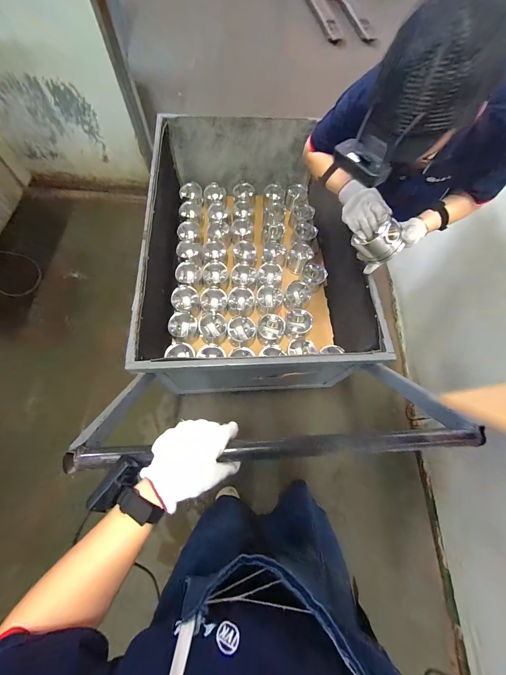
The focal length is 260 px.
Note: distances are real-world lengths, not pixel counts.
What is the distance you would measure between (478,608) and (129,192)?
9.275 feet

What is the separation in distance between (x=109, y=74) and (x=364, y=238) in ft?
5.232

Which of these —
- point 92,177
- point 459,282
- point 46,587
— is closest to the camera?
point 46,587

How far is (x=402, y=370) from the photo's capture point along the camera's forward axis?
148.0 centimetres

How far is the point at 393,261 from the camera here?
1.532m

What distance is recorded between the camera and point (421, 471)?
123.2cm

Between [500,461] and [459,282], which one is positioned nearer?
[500,461]

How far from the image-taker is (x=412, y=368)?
1393 millimetres

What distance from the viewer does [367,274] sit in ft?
2.562

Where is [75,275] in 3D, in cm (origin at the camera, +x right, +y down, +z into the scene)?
(-115.2, -40.1, 167.2)

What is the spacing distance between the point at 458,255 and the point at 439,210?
1.799 ft

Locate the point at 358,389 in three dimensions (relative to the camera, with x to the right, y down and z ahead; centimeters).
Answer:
(54.2, 26.4, 131.7)

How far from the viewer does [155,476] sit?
1.203ft

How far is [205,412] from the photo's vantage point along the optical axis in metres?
1.315

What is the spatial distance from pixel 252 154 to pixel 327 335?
0.954 meters

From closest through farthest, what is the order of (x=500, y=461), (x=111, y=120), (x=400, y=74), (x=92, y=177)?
(x=400, y=74)
(x=500, y=461)
(x=111, y=120)
(x=92, y=177)

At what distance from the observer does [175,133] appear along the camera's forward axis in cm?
114.4

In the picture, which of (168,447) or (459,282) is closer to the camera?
(168,447)

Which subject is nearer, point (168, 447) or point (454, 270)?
point (168, 447)

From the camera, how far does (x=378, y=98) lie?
0.429 m

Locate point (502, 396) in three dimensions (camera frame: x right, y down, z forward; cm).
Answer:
(34.0, 8.1, 35.1)

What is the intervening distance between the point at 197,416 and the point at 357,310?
2.963 ft

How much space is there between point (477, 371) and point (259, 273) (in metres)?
0.968
